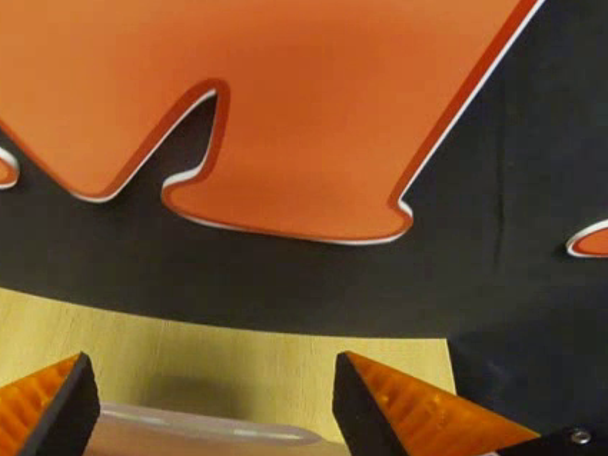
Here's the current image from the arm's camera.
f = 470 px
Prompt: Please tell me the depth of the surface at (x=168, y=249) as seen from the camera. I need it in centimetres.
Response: 31.7cm.

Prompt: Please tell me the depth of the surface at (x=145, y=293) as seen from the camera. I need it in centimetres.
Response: 45.0cm.

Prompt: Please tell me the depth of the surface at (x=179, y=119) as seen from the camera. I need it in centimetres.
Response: 17.8cm.

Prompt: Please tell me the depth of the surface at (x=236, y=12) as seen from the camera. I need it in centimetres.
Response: 13.2cm.

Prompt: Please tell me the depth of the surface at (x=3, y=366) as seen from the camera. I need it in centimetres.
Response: 47.4cm.

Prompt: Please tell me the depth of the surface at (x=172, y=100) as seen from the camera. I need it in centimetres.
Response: 16.7cm.

